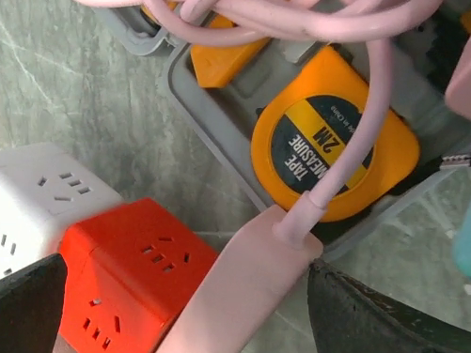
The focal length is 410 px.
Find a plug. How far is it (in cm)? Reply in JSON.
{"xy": [138, 260], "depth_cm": 17.2}
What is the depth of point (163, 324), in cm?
16.0
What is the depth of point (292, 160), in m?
0.168
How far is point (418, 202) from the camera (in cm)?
17.2
